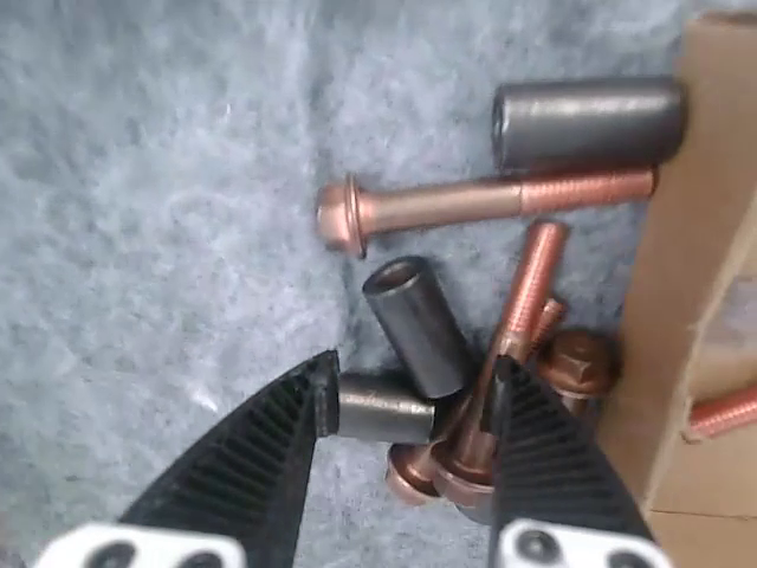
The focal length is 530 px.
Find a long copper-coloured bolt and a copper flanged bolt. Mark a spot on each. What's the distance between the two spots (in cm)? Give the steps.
Long copper-coloured bolt: pixel (464, 456), depth ~ 14.5 cm
Copper flanged bolt: pixel (576, 361), depth ~ 13.9 cm
Gap across the image ~ 3.9 cm
Depth gap = 14.5 - 13.9 = 0.6 cm
Straight-line distance = sqrt(gap across the image**2 + depth gap**2) = sqrt(3.9**2 + 0.6**2) = 3.9 cm
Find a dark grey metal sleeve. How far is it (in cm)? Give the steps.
Position in the image: (613, 123)
Opposite edges: (493, 129), (685, 119)
Size in pixels = sqrt((685 - 493)**2 + (129 - 119)**2) = 192 px
Physical size ~ 4.0 cm
Depth = focal length * physical size / size in pixels = 530 * 4.0 / 192 = 11.0 cm
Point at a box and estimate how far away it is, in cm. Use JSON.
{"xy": [690, 314], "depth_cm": 10.7}
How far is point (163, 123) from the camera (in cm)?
12.5
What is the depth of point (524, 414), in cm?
10.7
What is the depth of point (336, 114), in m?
0.124
